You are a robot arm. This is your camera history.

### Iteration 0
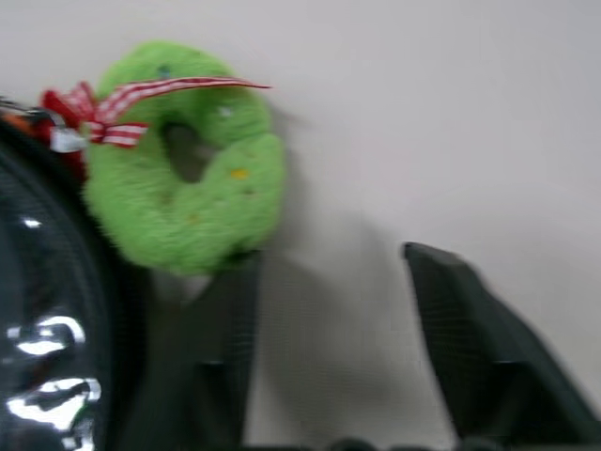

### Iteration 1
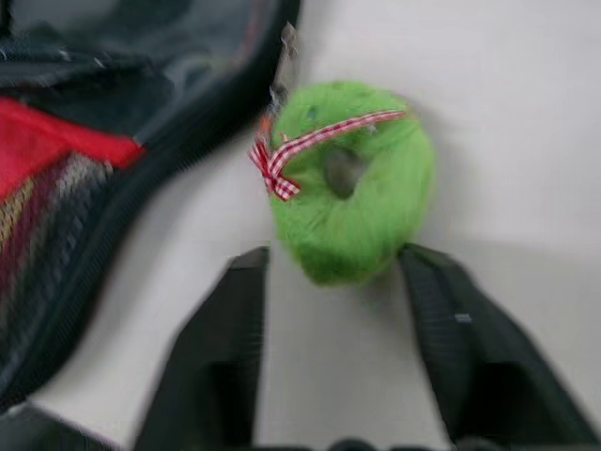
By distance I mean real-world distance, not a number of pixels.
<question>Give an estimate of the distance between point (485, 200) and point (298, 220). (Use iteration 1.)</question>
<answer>0.058 metres</answer>
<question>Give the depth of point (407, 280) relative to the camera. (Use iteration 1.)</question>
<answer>0.092 metres</answer>

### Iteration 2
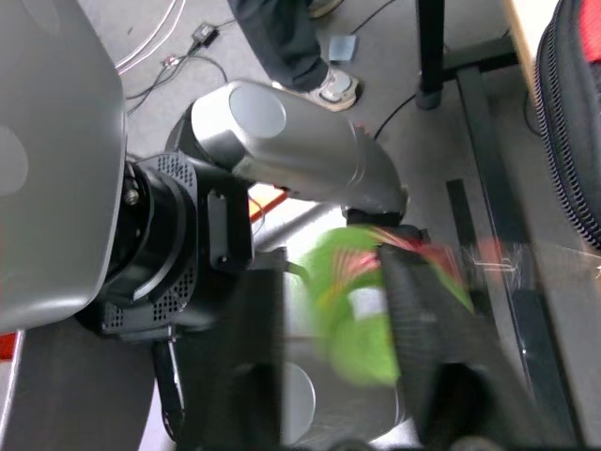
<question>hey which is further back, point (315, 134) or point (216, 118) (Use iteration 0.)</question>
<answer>point (315, 134)</answer>
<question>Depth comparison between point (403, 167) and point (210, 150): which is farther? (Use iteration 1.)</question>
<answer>point (210, 150)</answer>
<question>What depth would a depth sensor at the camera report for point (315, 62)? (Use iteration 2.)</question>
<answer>0.889 metres</answer>
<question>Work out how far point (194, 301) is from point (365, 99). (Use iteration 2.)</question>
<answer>0.959 metres</answer>
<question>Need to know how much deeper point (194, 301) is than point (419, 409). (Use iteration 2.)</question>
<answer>0.108 metres</answer>
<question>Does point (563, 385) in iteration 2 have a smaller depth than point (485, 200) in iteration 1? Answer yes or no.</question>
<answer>no</answer>
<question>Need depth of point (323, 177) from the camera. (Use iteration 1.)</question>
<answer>0.112 metres</answer>
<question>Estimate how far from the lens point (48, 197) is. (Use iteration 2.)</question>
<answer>0.109 metres</answer>
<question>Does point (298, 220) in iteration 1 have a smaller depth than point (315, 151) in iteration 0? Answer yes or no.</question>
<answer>yes</answer>
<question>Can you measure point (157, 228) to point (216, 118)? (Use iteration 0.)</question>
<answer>0.038 metres</answer>
